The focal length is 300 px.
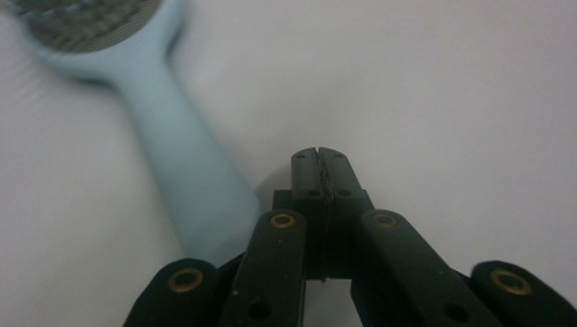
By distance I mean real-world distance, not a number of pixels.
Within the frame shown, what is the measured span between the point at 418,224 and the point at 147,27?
0.138 meters

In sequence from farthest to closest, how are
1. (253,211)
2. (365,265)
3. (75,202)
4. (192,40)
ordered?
(192,40)
(75,202)
(253,211)
(365,265)

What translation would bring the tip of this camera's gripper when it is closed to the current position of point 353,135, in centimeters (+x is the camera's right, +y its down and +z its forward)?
(1.7, -1.9, 1.0)

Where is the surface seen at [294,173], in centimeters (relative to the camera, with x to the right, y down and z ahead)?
(0.2, 0.3, 8.5)

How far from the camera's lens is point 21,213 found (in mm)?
115

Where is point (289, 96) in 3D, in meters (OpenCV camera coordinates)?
(0.000, -0.030, 0.131)

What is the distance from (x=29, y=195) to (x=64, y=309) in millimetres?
48

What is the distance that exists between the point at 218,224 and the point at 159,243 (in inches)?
1.39

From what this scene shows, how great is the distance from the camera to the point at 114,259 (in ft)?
0.357

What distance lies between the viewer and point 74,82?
13.5cm

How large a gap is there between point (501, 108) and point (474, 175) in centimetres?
3.5

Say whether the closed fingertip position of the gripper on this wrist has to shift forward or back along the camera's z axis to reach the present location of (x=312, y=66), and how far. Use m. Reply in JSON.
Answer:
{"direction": "forward", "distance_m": 0.022}

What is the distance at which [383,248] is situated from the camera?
0.062 m

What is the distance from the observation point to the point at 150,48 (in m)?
0.128

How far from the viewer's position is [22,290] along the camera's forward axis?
106mm

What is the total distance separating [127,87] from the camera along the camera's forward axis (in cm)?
12.5

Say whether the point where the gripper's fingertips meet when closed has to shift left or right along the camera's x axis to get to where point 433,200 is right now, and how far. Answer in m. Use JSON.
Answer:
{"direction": "right", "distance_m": 0.047}

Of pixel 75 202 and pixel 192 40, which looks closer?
pixel 75 202

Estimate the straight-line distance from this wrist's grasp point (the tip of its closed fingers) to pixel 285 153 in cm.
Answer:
1.8

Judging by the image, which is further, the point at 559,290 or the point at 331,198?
the point at 559,290

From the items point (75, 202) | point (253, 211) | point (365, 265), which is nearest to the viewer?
point (365, 265)

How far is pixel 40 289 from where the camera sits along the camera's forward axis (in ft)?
0.347

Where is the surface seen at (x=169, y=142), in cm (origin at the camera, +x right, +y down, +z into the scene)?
(-4.1, -0.7, 10.1)

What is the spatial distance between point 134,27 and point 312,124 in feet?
0.283

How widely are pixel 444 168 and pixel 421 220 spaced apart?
0.024 meters

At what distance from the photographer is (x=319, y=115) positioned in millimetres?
127
